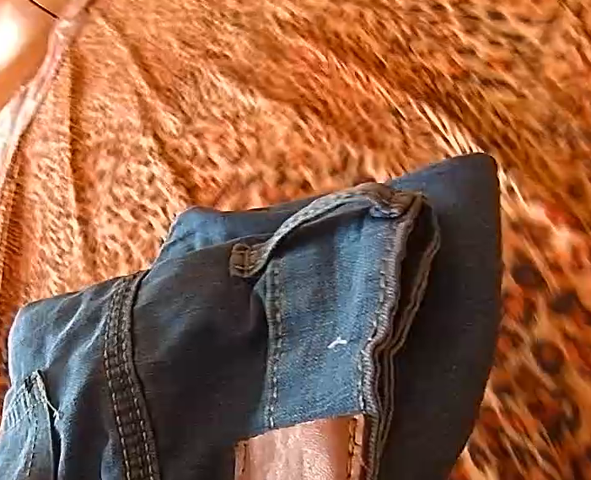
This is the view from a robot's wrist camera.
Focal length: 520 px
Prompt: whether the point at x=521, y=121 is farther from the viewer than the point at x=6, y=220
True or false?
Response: false

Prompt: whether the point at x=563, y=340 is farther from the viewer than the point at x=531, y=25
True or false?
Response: false

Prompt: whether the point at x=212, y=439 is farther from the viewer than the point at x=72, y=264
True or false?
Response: false

